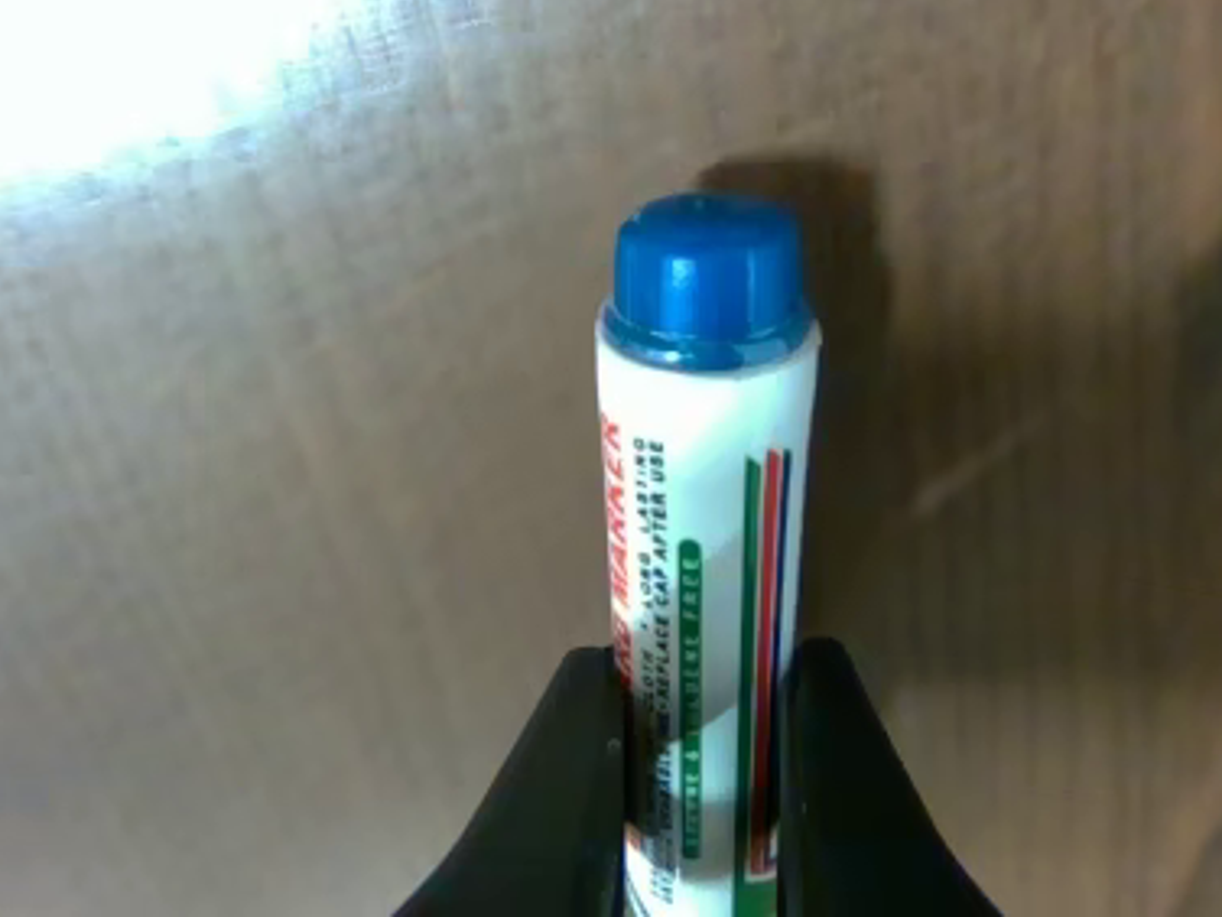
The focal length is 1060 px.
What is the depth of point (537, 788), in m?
0.067
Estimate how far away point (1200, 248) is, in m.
0.084
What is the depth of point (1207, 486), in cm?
9.3
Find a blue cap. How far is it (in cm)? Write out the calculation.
Location: (706, 304)
Endpoints: (615, 281), (801, 281)
Size in pixels = 801 - 615 = 186 px
Real size ≈ 1.2 cm
Depth = focal length × real size / size in pixels = 1060 × 1.2 / 186 = 6.8 cm
